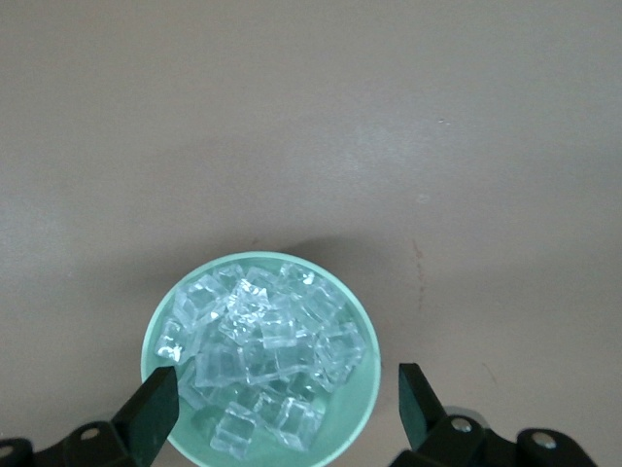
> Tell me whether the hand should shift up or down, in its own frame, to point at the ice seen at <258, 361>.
Down.
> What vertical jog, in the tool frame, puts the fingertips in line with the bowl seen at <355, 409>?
4.7 cm down.
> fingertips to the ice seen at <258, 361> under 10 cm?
Yes.
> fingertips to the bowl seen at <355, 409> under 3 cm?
No.
